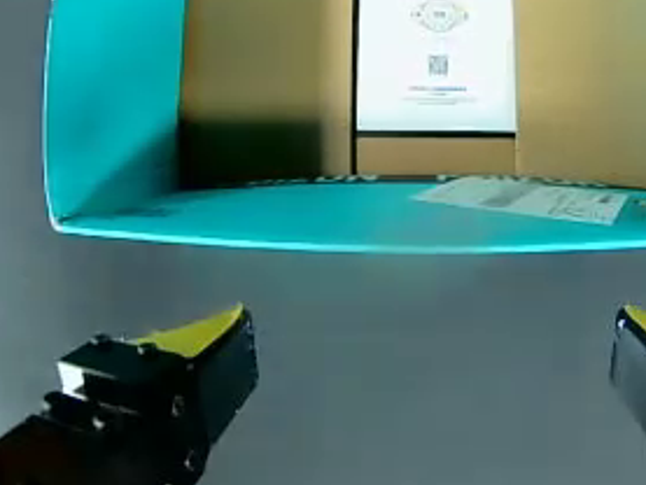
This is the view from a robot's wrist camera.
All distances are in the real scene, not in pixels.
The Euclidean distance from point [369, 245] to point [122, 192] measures 7 inches.
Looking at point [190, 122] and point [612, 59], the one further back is point [190, 122].
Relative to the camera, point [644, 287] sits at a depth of 13 inches.
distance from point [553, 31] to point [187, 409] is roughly 13 inches
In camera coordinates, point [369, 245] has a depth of 8 inches.
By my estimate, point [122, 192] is 12 inches from the camera.
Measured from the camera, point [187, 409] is 3 inches away.
